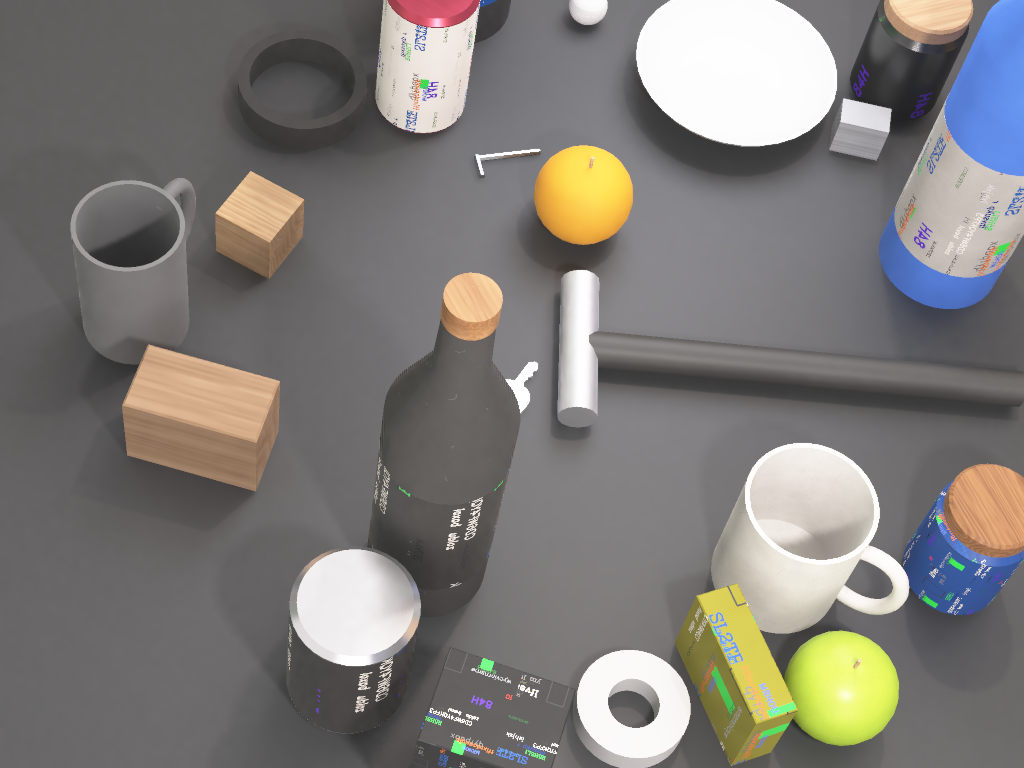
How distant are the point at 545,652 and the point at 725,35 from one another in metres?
0.54

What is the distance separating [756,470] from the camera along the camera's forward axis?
116.7 cm

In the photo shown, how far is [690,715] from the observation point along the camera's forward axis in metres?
1.19

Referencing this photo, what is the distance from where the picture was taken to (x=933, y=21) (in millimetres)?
1379

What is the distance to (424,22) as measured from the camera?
4.258 feet

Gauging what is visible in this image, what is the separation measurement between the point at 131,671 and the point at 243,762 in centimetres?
8.9

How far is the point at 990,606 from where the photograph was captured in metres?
1.25

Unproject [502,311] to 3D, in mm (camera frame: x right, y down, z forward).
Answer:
(-7, -50, 1327)

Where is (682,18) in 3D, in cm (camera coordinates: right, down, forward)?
(13.0, -27.9, 146.5)

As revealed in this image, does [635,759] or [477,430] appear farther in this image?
[635,759]

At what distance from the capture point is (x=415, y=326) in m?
1.31

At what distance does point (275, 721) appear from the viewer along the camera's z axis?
1.15 meters

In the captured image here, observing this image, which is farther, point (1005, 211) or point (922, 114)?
point (922, 114)

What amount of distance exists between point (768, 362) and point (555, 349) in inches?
5.71

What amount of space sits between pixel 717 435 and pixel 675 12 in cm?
35.8

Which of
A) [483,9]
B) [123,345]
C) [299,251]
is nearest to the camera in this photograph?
[123,345]

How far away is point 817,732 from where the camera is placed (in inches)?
45.45
